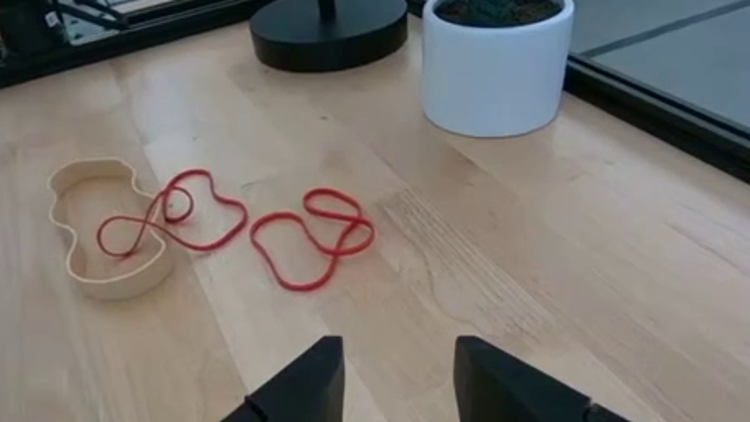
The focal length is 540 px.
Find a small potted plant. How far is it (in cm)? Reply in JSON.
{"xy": [498, 17], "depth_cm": 34.7}
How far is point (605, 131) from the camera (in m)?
0.359
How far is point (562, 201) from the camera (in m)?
0.310
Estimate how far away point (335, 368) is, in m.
0.089
